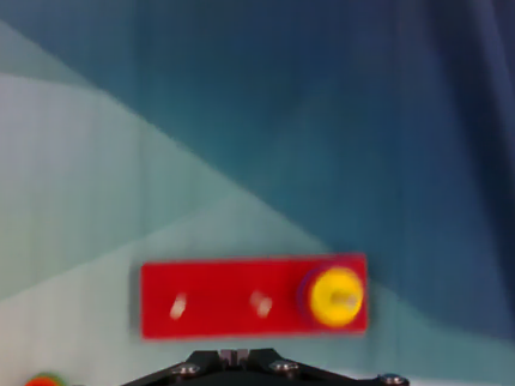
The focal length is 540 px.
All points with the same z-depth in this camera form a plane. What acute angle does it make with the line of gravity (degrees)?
82°.
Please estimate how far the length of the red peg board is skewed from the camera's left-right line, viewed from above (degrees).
1°.
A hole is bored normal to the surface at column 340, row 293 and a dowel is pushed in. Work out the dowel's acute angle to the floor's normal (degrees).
6°.
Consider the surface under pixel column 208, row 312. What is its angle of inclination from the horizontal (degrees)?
0°.
